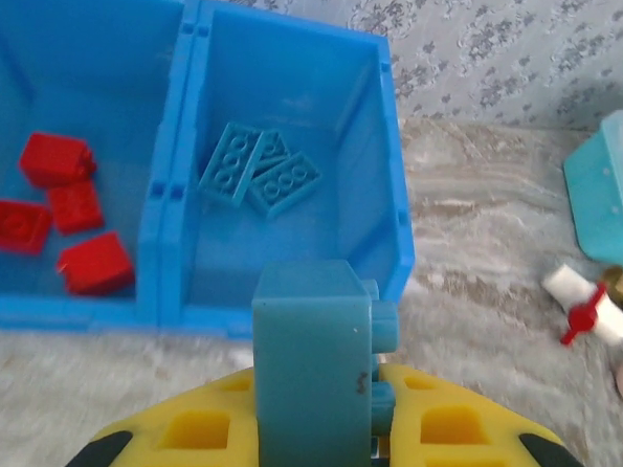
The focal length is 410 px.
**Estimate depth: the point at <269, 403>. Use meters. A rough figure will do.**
~0.06m

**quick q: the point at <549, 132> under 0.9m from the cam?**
yep

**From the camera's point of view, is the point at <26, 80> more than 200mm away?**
yep

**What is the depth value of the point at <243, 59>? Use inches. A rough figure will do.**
~14in

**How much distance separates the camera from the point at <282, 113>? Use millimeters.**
~401mm

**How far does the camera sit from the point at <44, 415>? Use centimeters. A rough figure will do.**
~27cm

